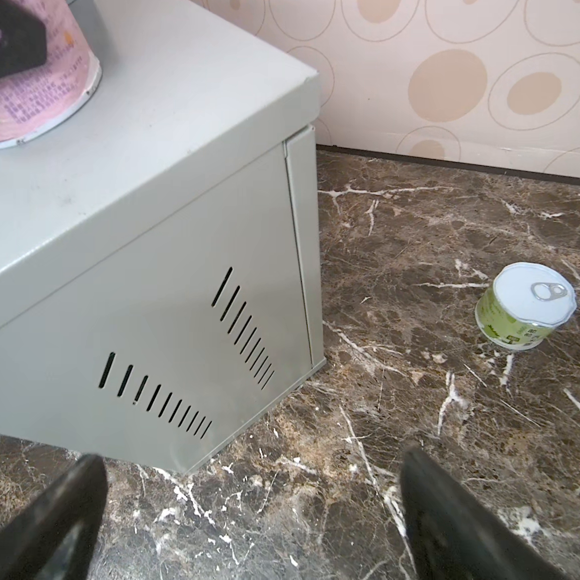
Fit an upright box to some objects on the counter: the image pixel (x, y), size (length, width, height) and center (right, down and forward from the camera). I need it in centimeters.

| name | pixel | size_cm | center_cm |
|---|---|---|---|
| green tin can | [525, 302] | [8.3, 7.1, 6.1] | [26.2, 2.1, 42.2] |

